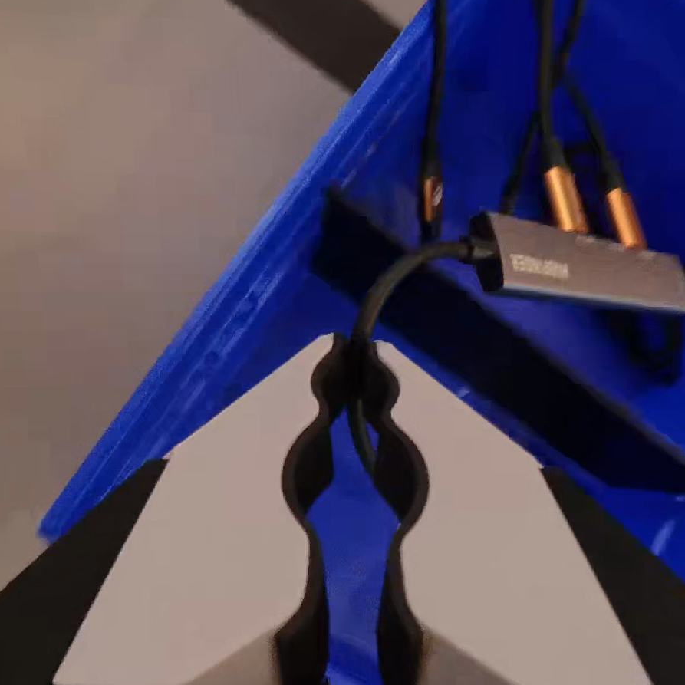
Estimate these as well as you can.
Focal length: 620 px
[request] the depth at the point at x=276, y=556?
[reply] ~7.6 cm
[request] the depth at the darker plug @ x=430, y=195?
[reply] ~24.7 cm
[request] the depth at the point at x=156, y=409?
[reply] ~17.8 cm
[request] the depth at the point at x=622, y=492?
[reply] ~28.3 cm
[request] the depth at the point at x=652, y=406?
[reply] ~30.8 cm
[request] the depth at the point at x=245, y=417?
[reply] ~10.4 cm
